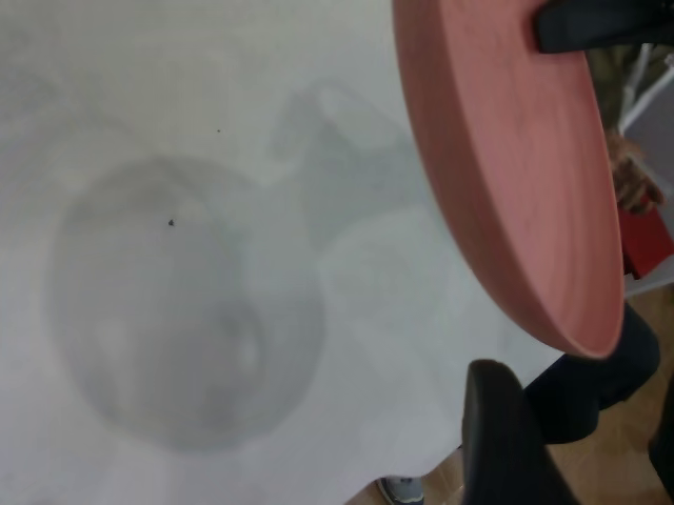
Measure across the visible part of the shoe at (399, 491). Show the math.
True size ≈ 10.5 cm
Edges: (380, 491), (422, 491)
Apparent size = 422 − 380 = 42 px
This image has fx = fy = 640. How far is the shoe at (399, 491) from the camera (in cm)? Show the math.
Distance = focal length × true size ÷ apparent size = 640 × 10.5 ÷ 42 = 160.0 cm
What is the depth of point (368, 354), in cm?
53.8
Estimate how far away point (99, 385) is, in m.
0.40
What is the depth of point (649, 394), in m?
2.48
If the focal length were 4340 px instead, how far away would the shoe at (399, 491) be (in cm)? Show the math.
Distance = focal length × true size ÷ apparent size = 4340 × 10.5 ÷ 42 = 1085.0 cm
